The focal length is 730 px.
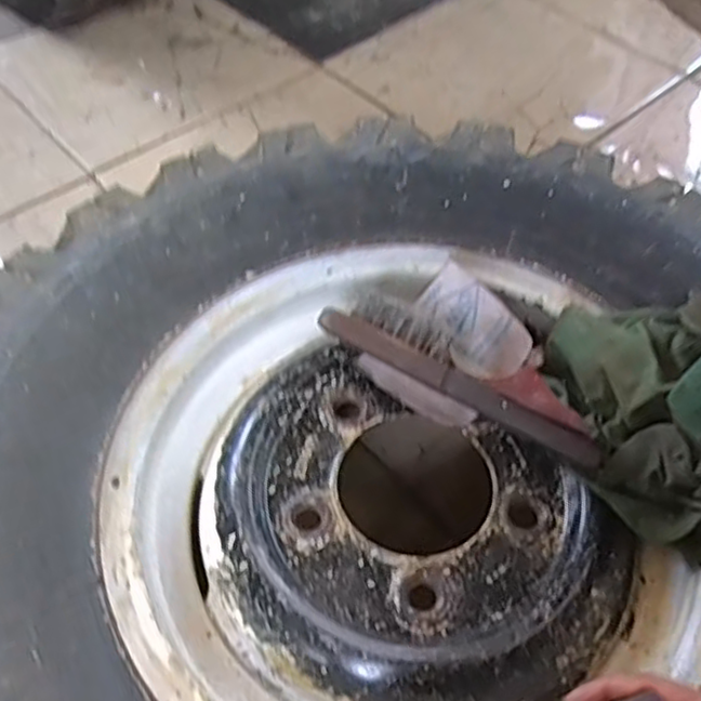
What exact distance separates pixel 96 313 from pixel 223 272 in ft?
0.361

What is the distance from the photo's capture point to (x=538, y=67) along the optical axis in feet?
3.662

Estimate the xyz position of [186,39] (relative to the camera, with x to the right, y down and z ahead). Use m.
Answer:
(-0.271, -0.515, 1.215)

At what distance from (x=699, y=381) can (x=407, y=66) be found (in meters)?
0.835

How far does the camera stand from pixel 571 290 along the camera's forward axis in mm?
623

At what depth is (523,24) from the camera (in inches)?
46.96

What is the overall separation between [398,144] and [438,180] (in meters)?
0.064

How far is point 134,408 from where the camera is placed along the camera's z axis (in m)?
0.556

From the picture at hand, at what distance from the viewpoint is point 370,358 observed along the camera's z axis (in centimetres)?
58.7

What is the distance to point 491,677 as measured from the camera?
1.489ft

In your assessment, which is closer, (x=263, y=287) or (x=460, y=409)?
(x=460, y=409)

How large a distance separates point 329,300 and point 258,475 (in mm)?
181

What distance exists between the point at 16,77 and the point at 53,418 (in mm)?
833

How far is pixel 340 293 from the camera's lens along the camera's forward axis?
25.57 inches

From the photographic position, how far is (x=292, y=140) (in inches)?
28.41

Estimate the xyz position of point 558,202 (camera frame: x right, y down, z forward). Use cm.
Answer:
(18.5, -13.1, 65.2)

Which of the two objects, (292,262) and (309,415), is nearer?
(309,415)

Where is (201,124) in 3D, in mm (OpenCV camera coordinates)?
(-216, -328, 1067)

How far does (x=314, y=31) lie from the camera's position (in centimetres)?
120.7

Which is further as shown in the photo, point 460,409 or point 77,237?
point 77,237

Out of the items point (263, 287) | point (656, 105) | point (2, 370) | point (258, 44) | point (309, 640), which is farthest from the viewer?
point (258, 44)

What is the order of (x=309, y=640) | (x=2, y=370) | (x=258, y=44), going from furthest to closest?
(x=258, y=44), (x=2, y=370), (x=309, y=640)

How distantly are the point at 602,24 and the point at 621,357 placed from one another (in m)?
0.930
